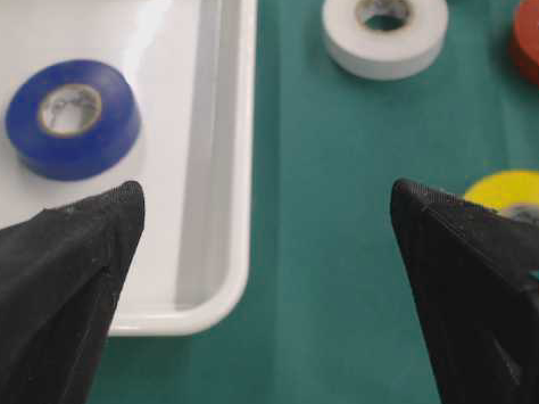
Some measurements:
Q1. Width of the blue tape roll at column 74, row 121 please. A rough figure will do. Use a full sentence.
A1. The real width of the blue tape roll at column 74, row 121 is roughly 72 mm.

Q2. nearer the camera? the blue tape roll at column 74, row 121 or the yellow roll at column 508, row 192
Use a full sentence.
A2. In the comparison between the blue tape roll at column 74, row 121 and the yellow roll at column 508, row 192, the closer to the camera is the yellow roll.

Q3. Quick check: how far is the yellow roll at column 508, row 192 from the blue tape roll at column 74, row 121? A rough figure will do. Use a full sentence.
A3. As the crow flies, the yellow roll at column 508, row 192 to the blue tape roll at column 74, row 121 is 250 mm.

